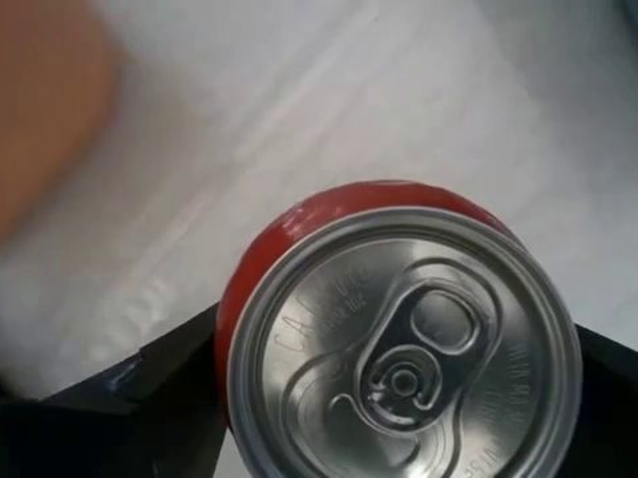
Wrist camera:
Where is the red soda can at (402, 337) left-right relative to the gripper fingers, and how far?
right 0.4 centimetres

